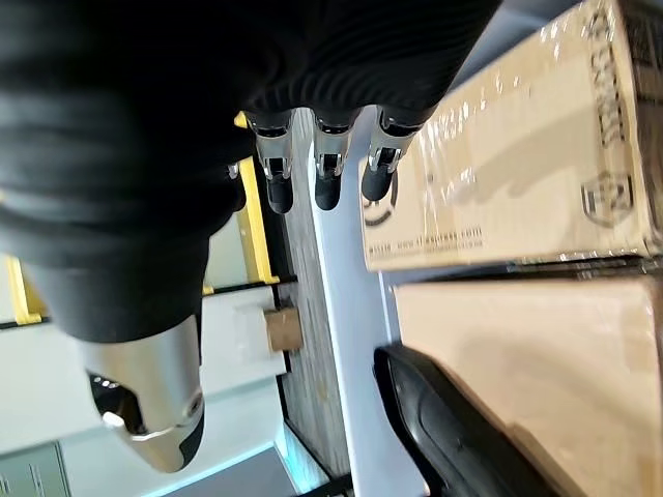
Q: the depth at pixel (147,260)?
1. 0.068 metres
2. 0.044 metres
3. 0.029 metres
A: 1
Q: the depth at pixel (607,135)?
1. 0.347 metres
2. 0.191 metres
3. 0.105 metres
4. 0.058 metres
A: 2
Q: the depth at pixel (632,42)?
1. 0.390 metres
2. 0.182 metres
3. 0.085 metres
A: 2
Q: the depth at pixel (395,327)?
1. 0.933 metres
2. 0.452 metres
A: 2
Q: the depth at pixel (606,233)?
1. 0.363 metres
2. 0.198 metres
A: 2
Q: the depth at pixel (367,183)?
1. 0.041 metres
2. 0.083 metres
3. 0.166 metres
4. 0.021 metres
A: 3
